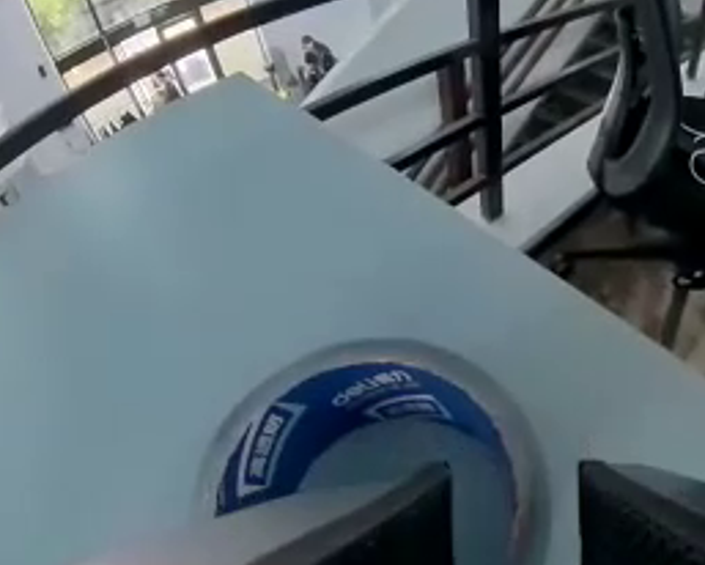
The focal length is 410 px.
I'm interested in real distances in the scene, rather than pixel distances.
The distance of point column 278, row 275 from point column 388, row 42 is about 240.3 cm.
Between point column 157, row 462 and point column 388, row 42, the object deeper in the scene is point column 388, row 42.
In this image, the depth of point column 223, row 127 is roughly 37.6 cm.
